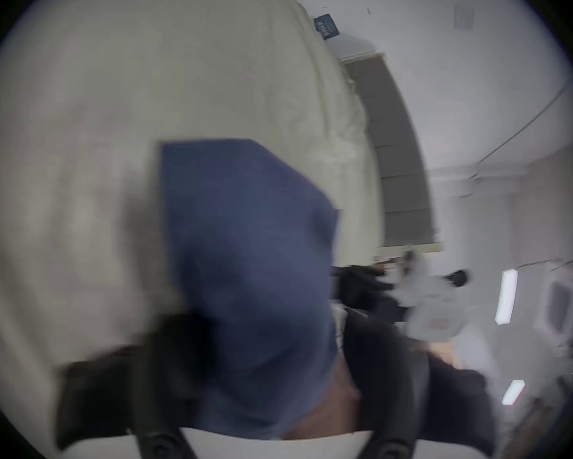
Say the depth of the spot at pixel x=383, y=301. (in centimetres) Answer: 17.6 centimeters.
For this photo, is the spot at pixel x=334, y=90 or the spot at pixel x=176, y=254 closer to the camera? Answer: The spot at pixel x=176, y=254.
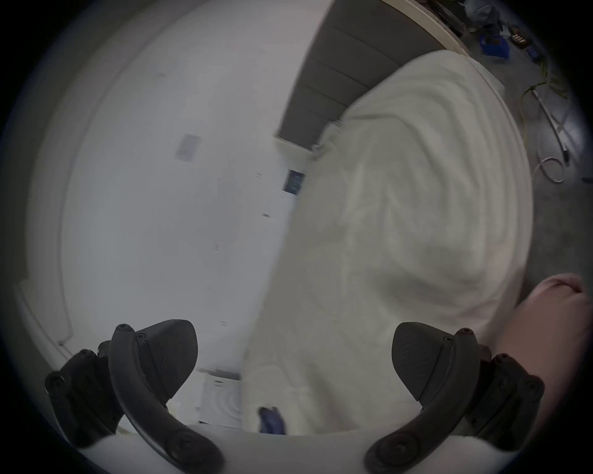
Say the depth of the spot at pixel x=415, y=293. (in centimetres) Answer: 22.2 centimeters.
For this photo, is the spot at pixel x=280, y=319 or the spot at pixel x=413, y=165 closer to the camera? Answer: The spot at pixel x=413, y=165.
